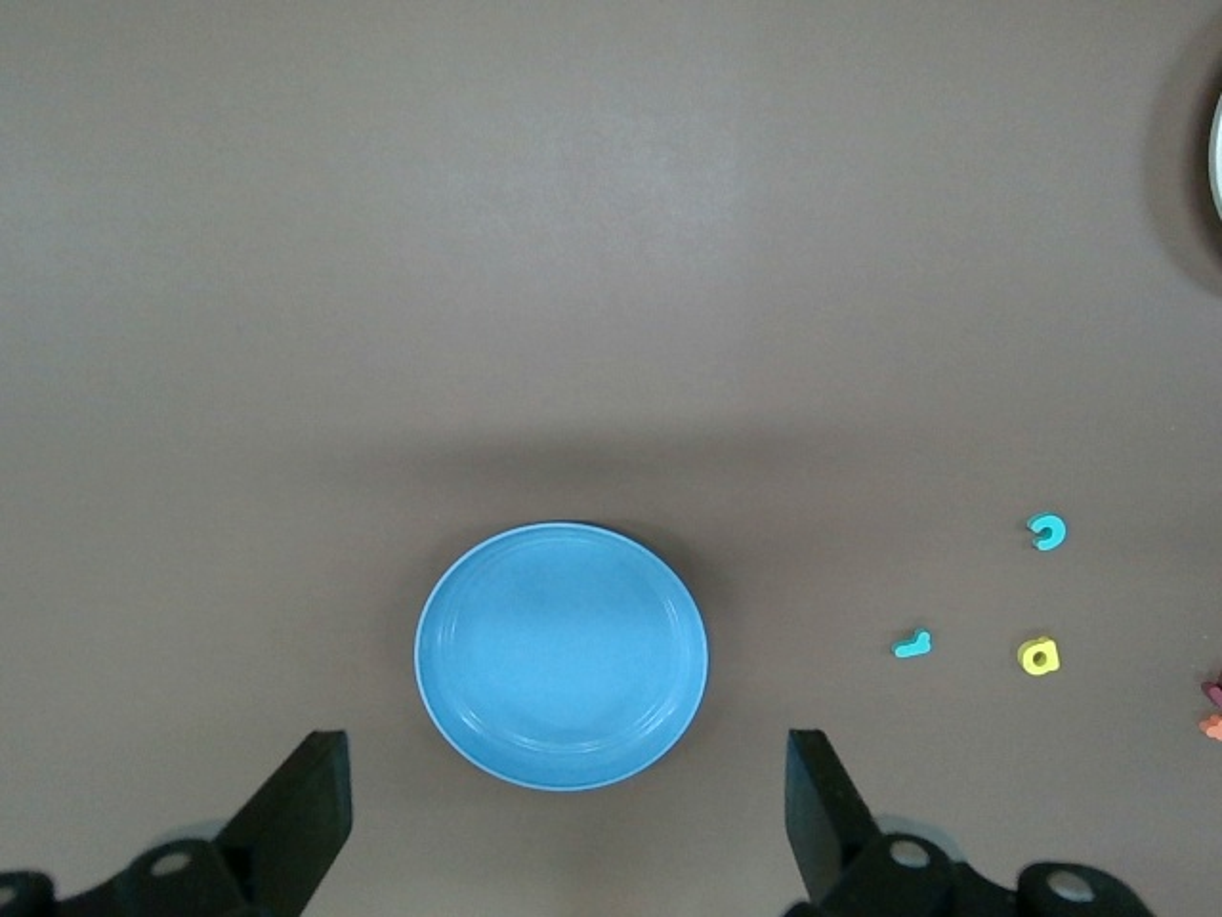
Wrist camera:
**Question:** Ignore everything else; how wide is the blue plate, in cm?
**Answer:** 19.6

**Question:** Depth estimate for the blue plate, please. I need it in cm.
**Answer:** 51.7

